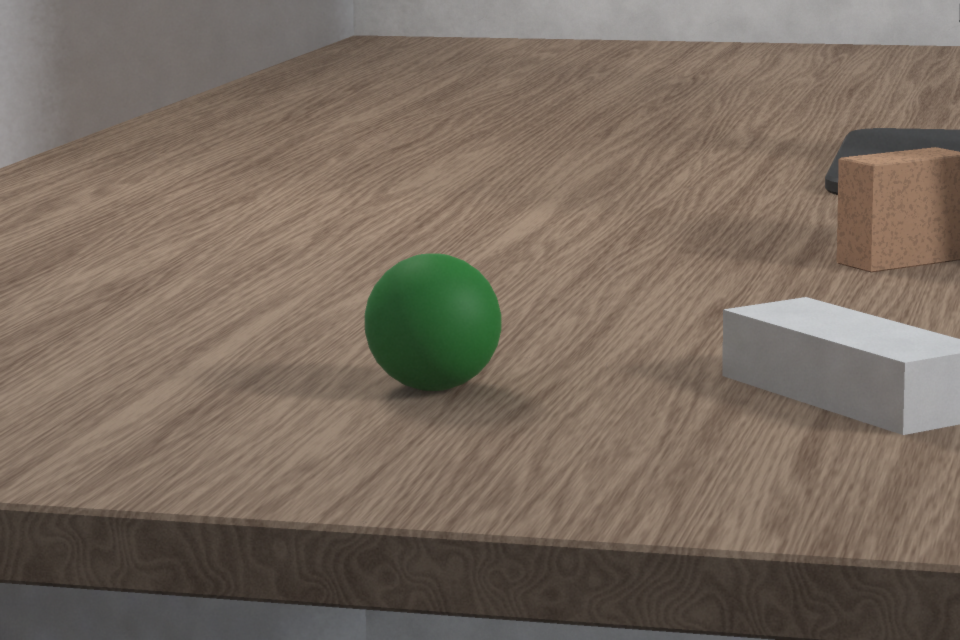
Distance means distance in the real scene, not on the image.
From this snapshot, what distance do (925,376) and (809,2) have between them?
4.355ft

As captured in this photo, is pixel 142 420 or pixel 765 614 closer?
pixel 765 614

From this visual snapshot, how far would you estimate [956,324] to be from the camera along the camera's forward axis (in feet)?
3.868

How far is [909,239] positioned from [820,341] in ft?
0.958

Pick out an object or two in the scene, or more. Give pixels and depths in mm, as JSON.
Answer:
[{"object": "ball", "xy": [432, 322], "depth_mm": 1036}]

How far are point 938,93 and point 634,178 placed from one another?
45.5 centimetres

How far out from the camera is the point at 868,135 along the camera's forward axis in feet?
5.516

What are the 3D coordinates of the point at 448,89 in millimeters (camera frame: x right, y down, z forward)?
(-25, -179, 2004)

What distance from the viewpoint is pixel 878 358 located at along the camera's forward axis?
39.31 inches

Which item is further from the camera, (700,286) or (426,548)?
(700,286)

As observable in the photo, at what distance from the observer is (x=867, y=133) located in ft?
5.544

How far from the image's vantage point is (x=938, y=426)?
1.001 metres

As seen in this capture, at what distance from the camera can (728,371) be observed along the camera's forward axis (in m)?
1.083

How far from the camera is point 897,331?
40.85 inches

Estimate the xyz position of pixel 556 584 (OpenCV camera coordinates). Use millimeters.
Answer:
(26, 89, 868)

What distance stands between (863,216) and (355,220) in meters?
0.307

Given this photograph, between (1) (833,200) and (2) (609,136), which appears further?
(2) (609,136)

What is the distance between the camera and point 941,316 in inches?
47.07
